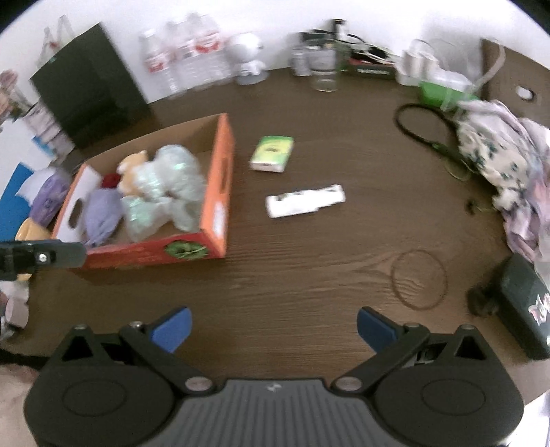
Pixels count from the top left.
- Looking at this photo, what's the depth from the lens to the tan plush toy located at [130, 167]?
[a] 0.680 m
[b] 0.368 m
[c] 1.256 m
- b
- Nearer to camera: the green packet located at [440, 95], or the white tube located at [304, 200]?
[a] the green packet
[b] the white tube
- b
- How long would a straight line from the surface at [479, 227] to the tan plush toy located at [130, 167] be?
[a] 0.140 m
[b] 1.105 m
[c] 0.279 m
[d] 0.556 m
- d
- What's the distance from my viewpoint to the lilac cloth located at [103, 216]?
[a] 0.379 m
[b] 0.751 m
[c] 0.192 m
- a
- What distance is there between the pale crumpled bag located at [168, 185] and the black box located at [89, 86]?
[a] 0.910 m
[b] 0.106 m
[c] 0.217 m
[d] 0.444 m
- d
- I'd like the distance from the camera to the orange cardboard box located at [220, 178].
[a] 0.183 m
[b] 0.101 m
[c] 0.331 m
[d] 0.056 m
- c
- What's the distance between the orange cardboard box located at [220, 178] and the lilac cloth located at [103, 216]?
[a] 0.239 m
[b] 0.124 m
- a
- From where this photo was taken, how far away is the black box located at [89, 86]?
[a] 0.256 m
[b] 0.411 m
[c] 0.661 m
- b
